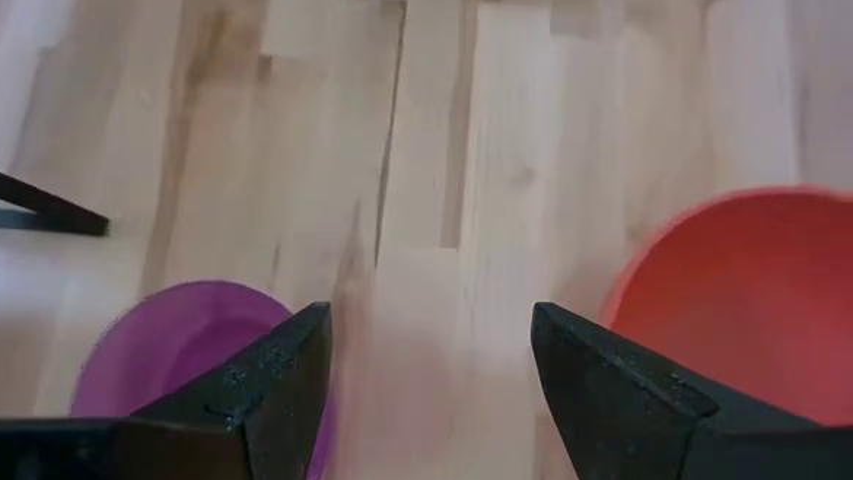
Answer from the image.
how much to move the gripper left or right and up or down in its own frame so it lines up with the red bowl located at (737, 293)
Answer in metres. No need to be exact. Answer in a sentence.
The alignment correction needed for the red bowl located at (737, 293) in gripper coordinates is 0.16m right and 0.05m down.
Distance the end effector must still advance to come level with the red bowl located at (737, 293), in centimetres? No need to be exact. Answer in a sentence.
The fingertips would come level with the red bowl located at (737, 293) after a forward move of 11cm.
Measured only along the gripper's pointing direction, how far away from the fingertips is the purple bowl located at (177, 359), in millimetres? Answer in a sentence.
Along the gripper's pointing direction, the purple bowl located at (177, 359) lies ahead of the fingertips by 117mm.
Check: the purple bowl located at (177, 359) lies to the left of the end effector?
yes
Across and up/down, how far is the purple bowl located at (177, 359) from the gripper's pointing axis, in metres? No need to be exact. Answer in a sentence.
Aligning the claw with the purple bowl located at (177, 359) in the tool frame takes 0.12m left and 0.09m down.
